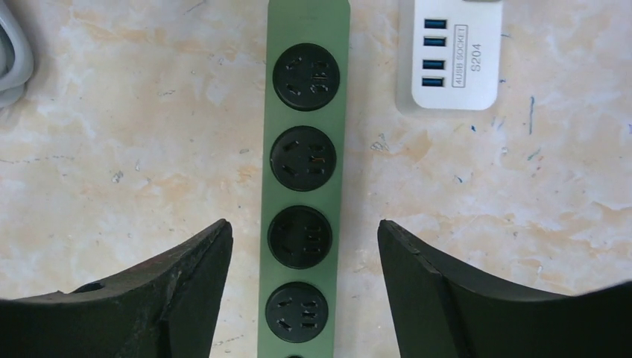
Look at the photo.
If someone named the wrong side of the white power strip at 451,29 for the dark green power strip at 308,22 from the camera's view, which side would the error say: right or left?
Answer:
Right.
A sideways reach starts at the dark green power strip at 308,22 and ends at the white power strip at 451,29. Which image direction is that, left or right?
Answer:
Right.
